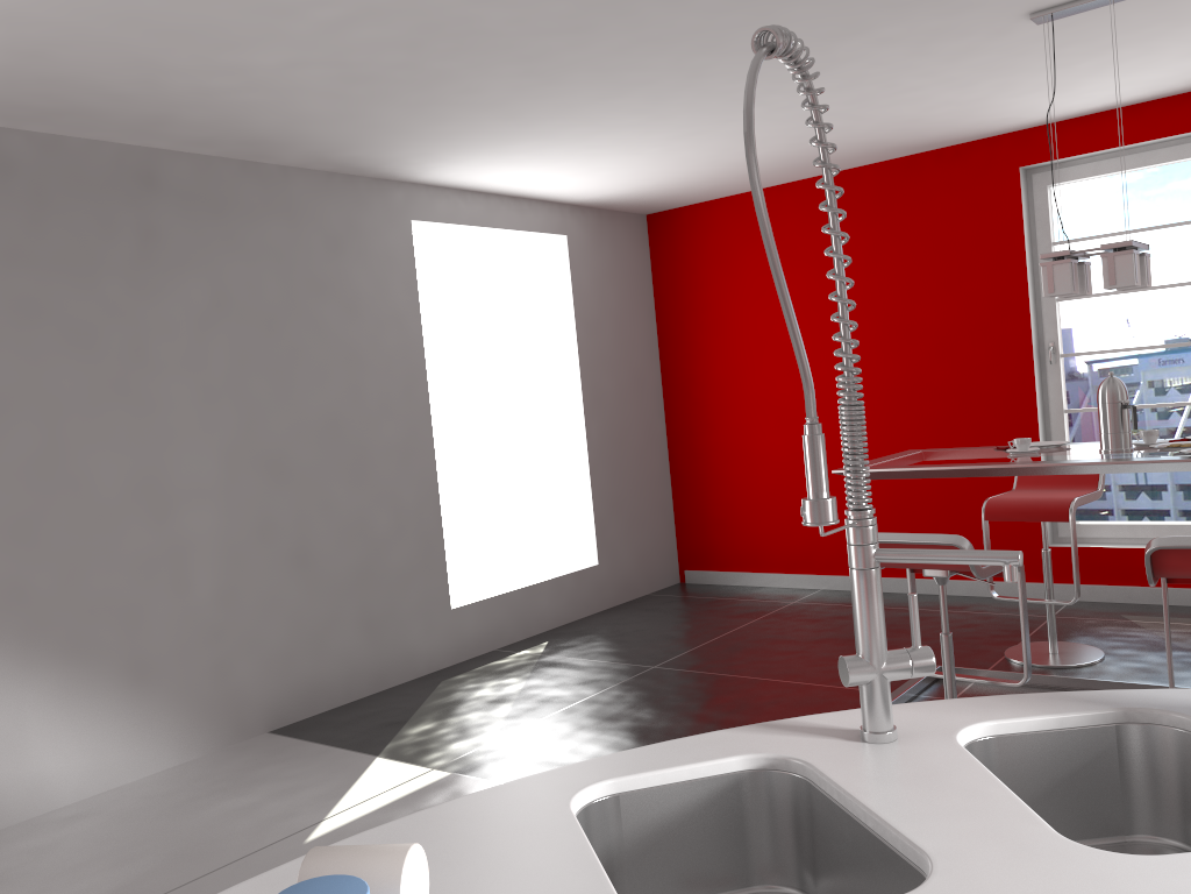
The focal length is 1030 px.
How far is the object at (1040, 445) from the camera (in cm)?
413.8
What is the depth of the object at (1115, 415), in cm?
370.3
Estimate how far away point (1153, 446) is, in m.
3.788
